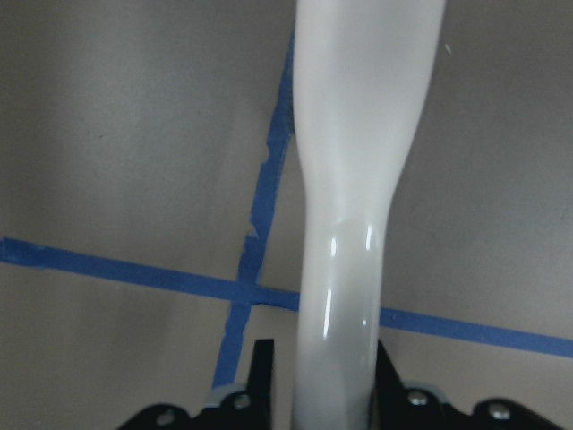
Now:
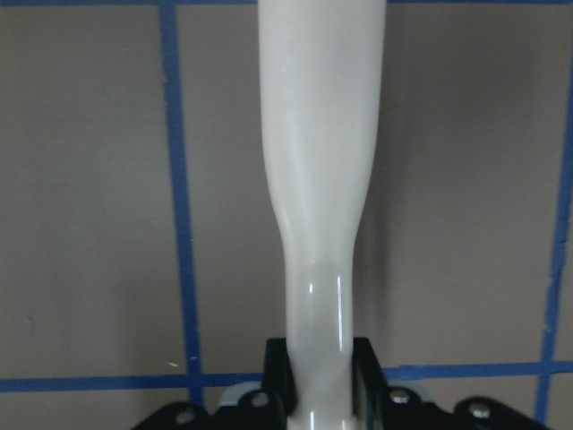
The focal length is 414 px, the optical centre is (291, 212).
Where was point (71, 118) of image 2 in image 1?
out of view
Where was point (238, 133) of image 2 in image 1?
out of view
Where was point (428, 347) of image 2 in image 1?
[54, 217]
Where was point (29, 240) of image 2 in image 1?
out of view
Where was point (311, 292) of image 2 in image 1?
moved
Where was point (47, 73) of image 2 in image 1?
out of view
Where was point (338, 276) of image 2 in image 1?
moved
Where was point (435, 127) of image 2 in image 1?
out of view
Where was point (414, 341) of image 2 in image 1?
[31, 203]
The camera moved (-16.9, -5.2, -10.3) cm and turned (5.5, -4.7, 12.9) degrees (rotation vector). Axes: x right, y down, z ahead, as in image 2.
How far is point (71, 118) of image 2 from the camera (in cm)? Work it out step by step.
In image 1: out of view, so can't triangulate
Depth ≈ 23.7 cm
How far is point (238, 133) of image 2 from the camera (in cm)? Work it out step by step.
In image 1: out of view, so can't triangulate
Depth ≈ 24.3 cm
